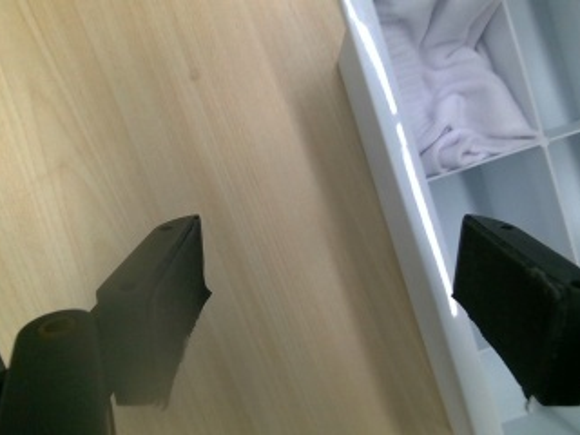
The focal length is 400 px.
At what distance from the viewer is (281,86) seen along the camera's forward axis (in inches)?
7.97

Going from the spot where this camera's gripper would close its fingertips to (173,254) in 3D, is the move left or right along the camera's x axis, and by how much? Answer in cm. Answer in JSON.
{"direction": "left", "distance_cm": 3.4}

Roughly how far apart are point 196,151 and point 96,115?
0.054 m

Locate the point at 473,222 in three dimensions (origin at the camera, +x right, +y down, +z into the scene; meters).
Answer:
(0.044, 0.001, 0.093)

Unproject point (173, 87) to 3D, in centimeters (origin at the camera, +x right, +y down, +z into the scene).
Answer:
(-5.9, -6.6, 20.1)

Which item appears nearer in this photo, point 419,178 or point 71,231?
point 419,178

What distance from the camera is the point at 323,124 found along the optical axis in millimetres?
204

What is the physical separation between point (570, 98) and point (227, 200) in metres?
0.188

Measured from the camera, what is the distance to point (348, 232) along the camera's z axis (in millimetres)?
208

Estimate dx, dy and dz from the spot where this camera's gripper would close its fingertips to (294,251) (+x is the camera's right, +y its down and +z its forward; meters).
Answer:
(-0.008, 0.011, 0.096)

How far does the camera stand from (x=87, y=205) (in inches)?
8.03

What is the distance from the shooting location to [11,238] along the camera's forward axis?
0.204m

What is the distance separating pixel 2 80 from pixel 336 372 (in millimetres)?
229

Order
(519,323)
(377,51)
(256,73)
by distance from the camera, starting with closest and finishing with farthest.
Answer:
1. (519,323)
2. (377,51)
3. (256,73)

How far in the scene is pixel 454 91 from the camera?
0.164 meters

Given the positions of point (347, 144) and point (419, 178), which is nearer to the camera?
point (419, 178)

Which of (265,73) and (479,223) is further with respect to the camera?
(265,73)

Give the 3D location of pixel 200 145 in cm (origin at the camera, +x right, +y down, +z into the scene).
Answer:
(-4.6, -3.7, 20.3)

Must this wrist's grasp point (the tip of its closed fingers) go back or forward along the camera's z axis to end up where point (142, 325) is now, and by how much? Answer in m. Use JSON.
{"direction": "back", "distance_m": 0.046}

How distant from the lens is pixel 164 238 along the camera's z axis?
0.087 metres

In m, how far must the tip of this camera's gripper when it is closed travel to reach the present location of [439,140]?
0.075

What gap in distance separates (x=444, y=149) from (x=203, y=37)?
13.1 cm

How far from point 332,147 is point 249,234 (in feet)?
0.206

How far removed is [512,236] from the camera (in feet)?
0.276

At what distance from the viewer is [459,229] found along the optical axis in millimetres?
210

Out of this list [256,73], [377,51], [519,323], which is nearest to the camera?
[519,323]

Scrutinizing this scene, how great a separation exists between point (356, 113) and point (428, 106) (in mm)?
44
